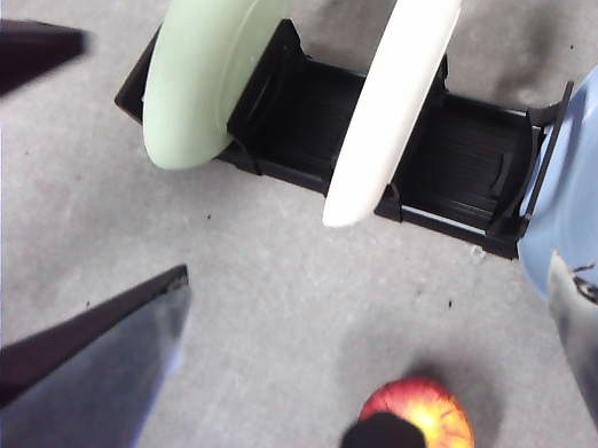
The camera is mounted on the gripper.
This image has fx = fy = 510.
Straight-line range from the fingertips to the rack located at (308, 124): 12.8 in.
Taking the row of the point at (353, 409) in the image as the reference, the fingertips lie above it.
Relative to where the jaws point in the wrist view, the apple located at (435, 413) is 6.3 in down.
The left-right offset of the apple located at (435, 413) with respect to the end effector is 1.4 in to the right.
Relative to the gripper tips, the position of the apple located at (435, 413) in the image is lower.
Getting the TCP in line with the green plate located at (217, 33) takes 3.7 in to the left and 1.7 in up.
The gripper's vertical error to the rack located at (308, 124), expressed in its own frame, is 1.7 in down.
